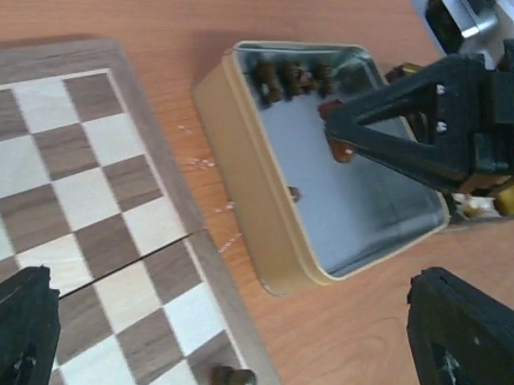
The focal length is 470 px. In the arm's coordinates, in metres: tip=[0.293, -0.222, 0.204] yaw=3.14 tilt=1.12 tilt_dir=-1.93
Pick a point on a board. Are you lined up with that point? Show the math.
Board: pixel (0, 162)
Spot straight below the gripper: (9, 371)
Error right in the picture ≈ -0.033 m
Error up in the picture ≈ 0.094 m
Picture right, in the arm's axes = (cos(yaw), sin(yaw)) = (cos(3.14), sin(3.14)) = (-1.000, 0.002)
Picture up, in the arm's axes = (-sin(yaw), cos(yaw)) = (-0.002, -1.000)
Move = error right × picture right + error up × picture up = -0.033 × (-1.000, 0.002) + 0.094 × (-0.002, -1.000) = (0.033, -0.094) m
Target = tip + move = (0.293, -0.222) + (0.033, -0.094) = (0.326, -0.316) m
Length of the move = √(0.033² + (-0.094)²) = 0.100 m
Lined up (within 0.02 m)? 0.100 ≥ 0.02, so no
